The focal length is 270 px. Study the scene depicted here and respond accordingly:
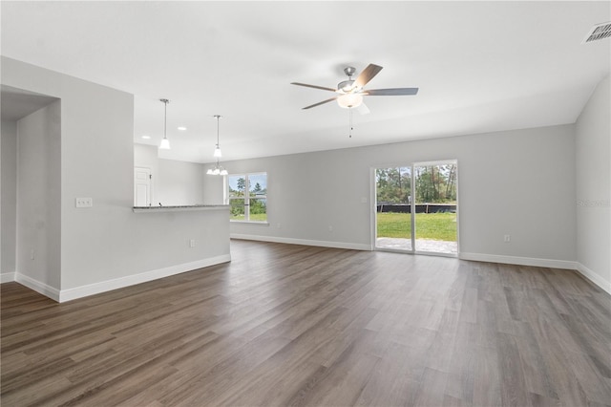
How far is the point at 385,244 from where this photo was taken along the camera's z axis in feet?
21.2

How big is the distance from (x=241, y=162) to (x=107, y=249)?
212 inches

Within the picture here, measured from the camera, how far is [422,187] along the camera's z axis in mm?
5965

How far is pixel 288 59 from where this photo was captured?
9.57 feet

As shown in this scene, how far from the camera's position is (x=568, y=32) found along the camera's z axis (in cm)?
247

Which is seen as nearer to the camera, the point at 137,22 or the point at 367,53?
the point at 137,22

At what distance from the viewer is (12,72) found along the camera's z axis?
2859mm

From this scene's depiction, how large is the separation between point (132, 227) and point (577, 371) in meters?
4.72

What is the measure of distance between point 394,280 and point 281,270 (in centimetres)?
180

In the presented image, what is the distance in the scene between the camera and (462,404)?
1539 millimetres

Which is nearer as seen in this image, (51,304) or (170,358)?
(170,358)

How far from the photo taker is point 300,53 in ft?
9.11

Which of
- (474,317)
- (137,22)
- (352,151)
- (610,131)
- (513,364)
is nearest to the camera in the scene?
(513,364)

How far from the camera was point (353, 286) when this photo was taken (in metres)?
3.74

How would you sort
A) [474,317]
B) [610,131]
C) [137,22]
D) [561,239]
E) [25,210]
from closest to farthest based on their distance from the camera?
[137,22]
[474,317]
[610,131]
[25,210]
[561,239]

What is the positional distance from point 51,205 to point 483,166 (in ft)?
22.5

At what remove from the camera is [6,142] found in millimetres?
4020

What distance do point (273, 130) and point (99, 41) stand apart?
357cm

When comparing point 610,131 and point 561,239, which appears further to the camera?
point 561,239

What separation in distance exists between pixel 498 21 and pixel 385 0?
3.48ft

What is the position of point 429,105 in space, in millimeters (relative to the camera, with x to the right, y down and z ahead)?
(1980, -1567, 4398)

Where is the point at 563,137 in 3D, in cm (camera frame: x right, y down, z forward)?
(440, -113, 468)

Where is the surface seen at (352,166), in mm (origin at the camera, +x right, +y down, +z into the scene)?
(1150, -894, 6684)
